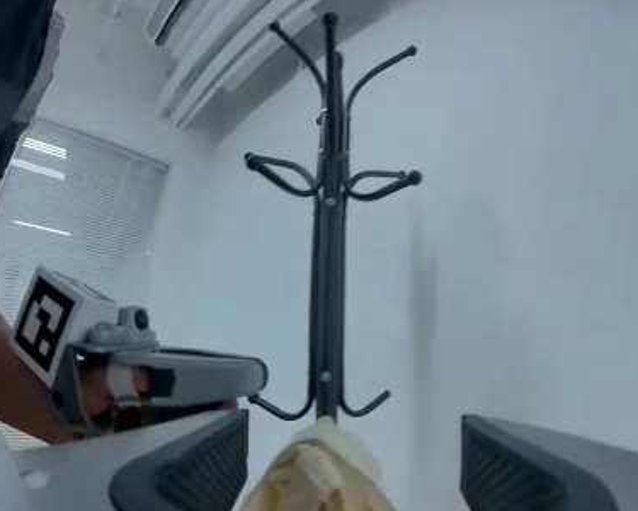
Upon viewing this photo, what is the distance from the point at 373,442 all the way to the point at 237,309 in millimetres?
879

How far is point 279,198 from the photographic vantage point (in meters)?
1.206

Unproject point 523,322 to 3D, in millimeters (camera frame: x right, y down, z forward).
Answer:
(449, 138, 450)

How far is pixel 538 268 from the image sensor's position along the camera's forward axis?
17.93 inches

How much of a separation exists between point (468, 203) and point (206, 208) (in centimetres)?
174.2

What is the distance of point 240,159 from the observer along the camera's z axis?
165.2 cm

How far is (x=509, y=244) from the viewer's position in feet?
1.681

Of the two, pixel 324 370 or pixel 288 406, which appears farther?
pixel 288 406

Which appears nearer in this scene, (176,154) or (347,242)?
(347,242)

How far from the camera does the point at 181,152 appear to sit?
191.1 centimetres

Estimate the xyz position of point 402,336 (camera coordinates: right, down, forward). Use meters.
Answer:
(0.224, 0.217, 0.645)

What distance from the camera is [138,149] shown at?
167.7cm

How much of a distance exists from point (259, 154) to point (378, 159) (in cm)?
87.4

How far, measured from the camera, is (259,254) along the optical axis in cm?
120.5

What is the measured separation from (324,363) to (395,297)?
1.403 feet

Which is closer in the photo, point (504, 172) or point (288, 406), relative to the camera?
point (504, 172)

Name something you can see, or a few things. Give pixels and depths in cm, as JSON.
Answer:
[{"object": "black coat stand", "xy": [329, 201], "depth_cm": 37.9}]

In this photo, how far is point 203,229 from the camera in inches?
70.89
